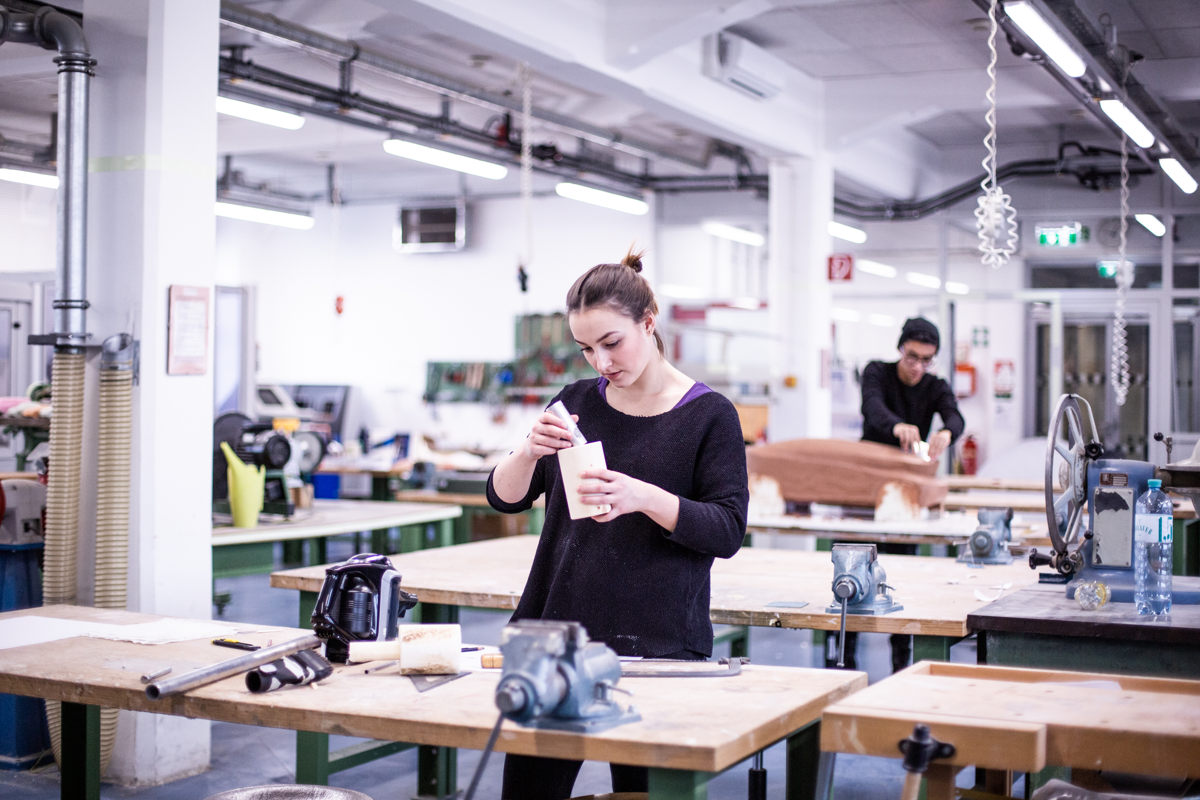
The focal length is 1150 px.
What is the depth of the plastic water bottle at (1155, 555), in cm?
289.5
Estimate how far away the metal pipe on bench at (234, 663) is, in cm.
209.4
